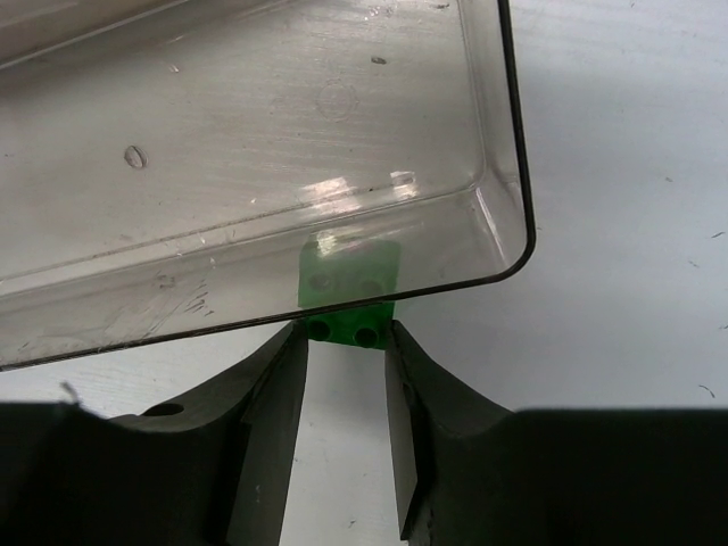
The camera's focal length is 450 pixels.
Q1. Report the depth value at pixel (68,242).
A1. Roughly 16.8 centimeters

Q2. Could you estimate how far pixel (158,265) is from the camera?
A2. Roughly 16.8 centimeters

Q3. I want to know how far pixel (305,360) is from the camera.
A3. Roughly 14.8 centimeters

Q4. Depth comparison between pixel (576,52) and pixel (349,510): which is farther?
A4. Pixel (349,510)

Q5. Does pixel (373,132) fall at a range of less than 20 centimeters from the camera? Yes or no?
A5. Yes

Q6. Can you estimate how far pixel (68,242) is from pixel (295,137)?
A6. Roughly 10.0 centimeters

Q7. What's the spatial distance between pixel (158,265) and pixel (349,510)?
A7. Roughly 15.2 centimeters

